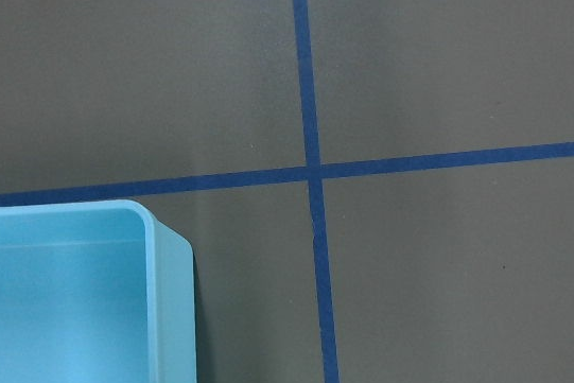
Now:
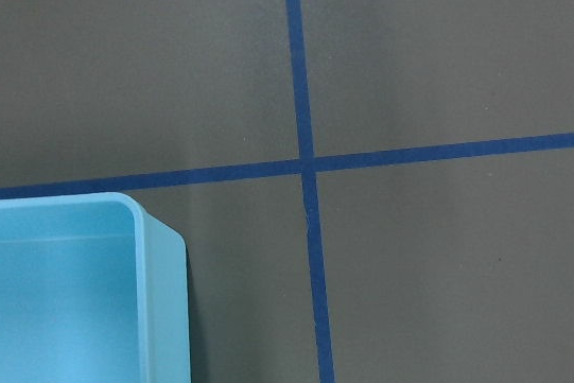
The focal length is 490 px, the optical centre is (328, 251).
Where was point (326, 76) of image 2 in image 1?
[333, 85]
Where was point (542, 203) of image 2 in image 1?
[547, 211]
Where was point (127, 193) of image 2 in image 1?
[137, 200]
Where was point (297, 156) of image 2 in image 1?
[304, 163]
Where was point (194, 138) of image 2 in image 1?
[202, 145]
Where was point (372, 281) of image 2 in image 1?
[378, 288]
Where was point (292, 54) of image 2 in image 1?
[299, 62]
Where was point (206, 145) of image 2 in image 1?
[213, 152]
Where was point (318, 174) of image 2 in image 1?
[324, 181]
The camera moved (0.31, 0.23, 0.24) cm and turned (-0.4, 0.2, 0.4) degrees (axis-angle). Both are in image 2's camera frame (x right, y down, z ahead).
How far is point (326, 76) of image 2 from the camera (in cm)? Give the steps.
In image 1: (333, 85)
Lens distortion: small
Without the rotation = (333, 85) rotated by (0.4, -0.2, -0.4) degrees = (330, 81)
Parallax in y = 81 - 76 = 5 px, too small to triangulate
Estimated depth ≈ 35.2 cm
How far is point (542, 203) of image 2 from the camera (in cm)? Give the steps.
In image 1: (547, 211)
Lens distortion: small
Without the rotation = (547, 211) rotated by (0.4, -0.2, -0.4) degrees = (545, 206)
Parallax in x = 545 - 542 = 3 px, too small to triangulate
Estimated depth ≈ 34.8 cm
